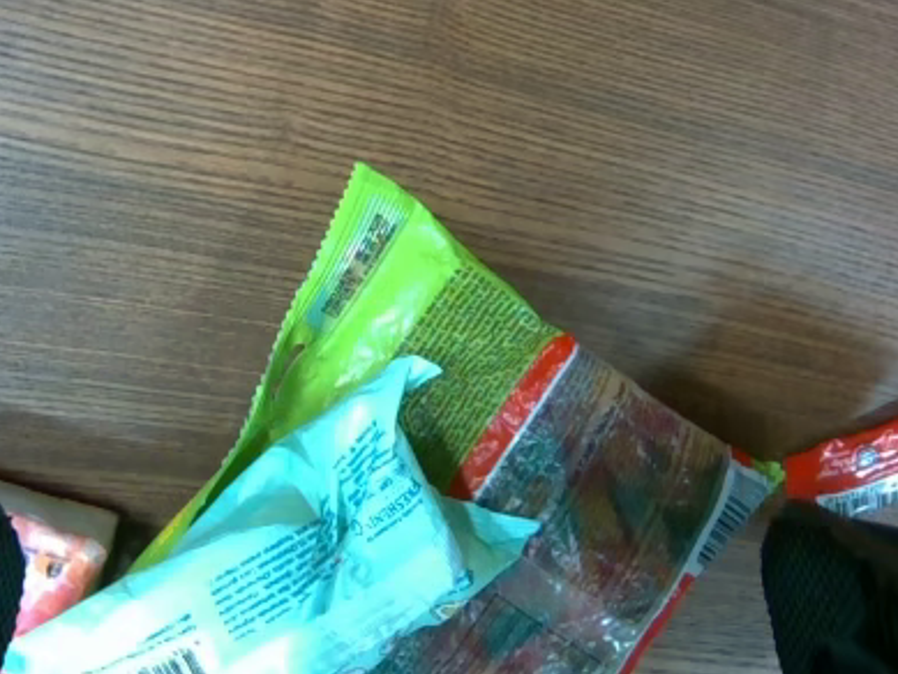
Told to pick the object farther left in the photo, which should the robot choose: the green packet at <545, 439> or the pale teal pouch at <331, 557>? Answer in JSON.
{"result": "the pale teal pouch"}
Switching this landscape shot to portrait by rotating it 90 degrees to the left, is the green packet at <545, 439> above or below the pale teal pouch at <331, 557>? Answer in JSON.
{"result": "above"}
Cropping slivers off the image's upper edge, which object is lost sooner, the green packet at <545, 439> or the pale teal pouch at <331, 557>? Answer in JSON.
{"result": "the green packet"}
